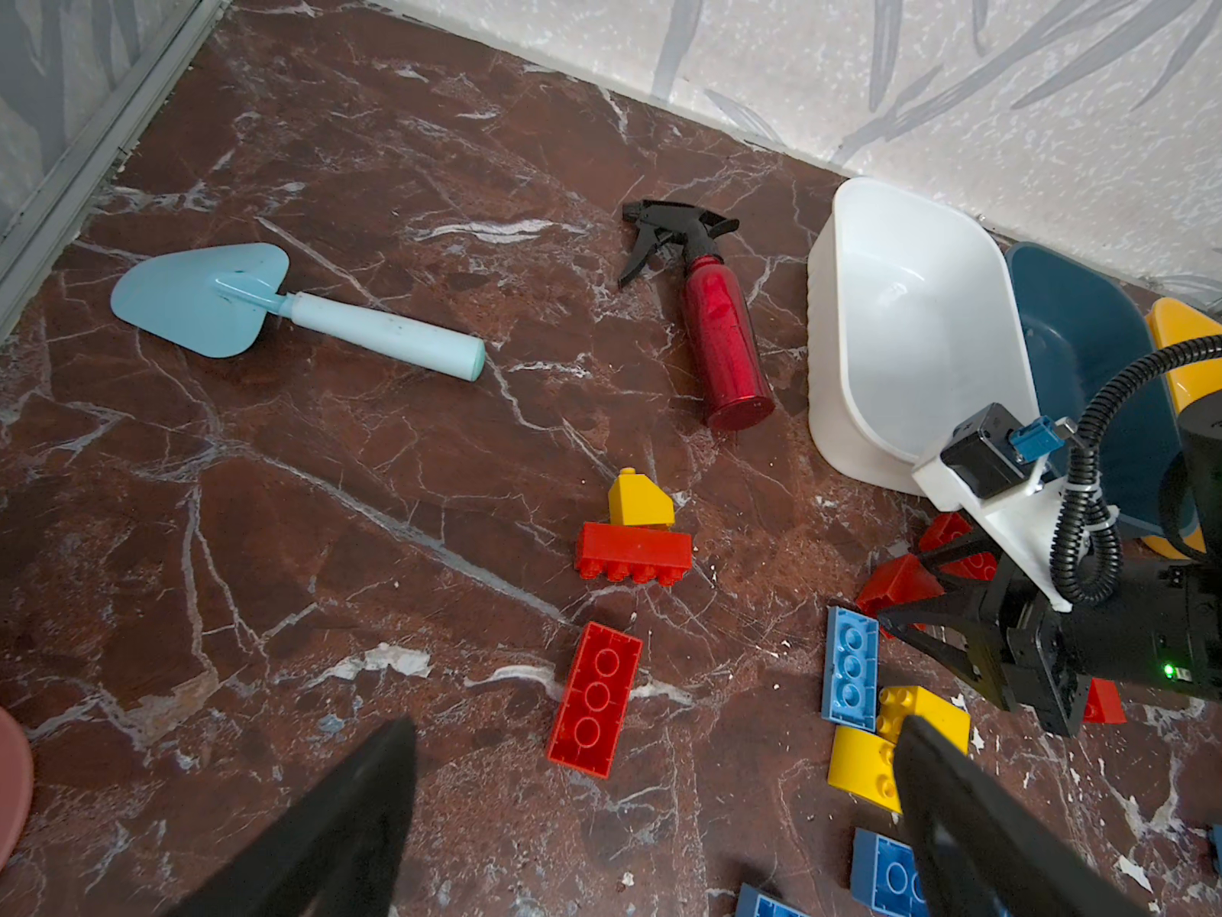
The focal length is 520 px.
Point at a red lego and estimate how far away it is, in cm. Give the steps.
Pixel: (603, 670)
Edges: (565, 691), (626, 708)
Size in pixels = sqrt((626 - 565)^2 + (708 - 691)^2) = 63 px
True size: about 3.3 cm
Depth = focal length * true size / size in pixels = 520 * 3.3 / 63 = 27.2 cm
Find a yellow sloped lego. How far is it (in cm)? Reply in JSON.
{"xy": [863, 756], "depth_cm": 30.0}
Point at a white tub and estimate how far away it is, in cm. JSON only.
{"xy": [919, 354], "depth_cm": 46.0}
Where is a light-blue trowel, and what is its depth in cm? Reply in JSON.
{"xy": [201, 297], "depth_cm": 27.6}
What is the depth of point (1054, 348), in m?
0.524
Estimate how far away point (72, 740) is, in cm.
21.9
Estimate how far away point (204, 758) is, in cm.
22.9
